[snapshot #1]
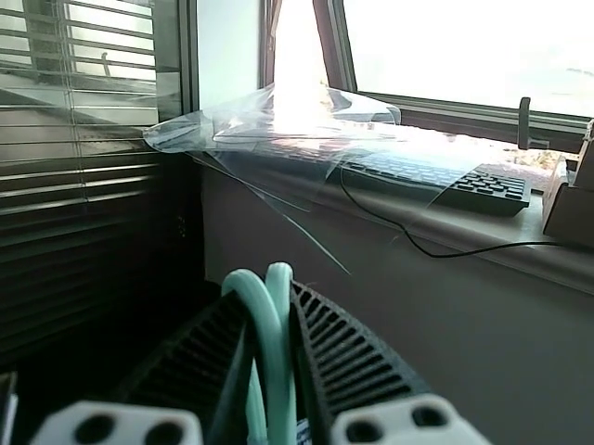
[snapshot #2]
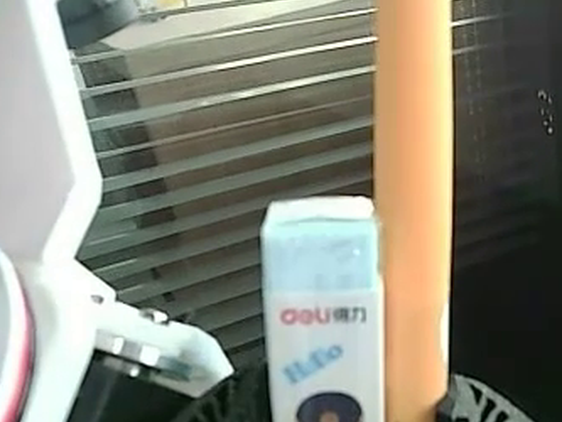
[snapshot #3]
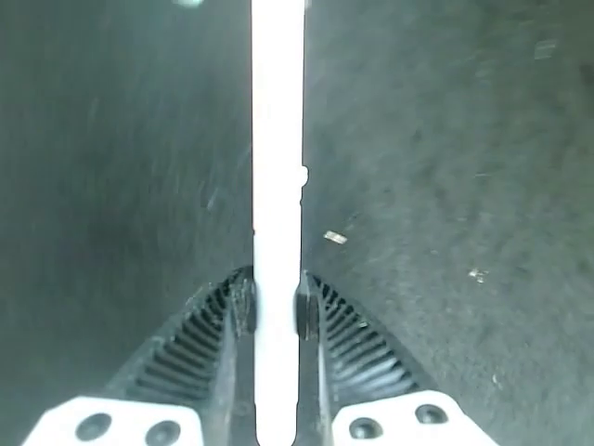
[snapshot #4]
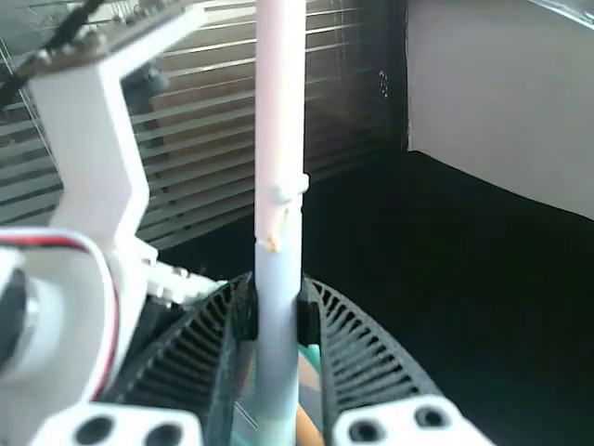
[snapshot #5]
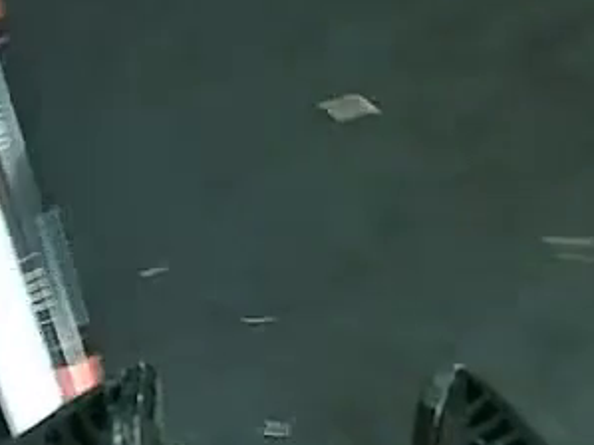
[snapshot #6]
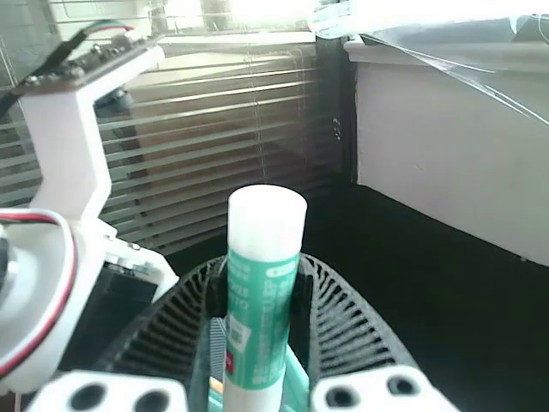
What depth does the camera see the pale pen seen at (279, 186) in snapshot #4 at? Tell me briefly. Around 120 mm.
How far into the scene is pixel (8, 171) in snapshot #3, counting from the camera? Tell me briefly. I'd say 195 mm.
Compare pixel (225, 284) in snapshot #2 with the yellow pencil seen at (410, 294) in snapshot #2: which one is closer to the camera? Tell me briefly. The yellow pencil seen at (410, 294) in snapshot #2 is closest.
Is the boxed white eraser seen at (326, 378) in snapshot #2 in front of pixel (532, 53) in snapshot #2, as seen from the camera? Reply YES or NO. YES
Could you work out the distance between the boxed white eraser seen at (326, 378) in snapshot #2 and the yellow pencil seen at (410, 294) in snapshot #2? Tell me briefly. Best guess: 19 mm.
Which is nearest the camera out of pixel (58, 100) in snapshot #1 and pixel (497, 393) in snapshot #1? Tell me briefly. Pixel (497, 393) in snapshot #1 is closest.
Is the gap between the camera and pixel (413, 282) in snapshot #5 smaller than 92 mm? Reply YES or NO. NO
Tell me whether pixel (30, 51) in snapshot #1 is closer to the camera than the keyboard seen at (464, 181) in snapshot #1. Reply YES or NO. NO
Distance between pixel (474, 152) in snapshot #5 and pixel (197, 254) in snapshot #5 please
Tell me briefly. That's roughly 67 mm.
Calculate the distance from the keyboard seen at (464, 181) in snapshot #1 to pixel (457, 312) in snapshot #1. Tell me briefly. My estimate is 155 mm.
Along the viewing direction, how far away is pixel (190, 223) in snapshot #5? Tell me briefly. Its depth is about 203 mm.
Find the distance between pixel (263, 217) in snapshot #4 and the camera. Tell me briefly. About 124 mm from the camera.
